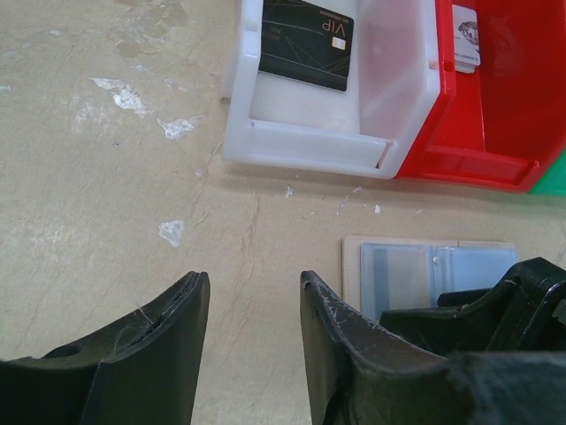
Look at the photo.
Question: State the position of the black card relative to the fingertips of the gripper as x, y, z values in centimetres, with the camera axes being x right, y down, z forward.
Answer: [3.4, -16.4, 13.9]

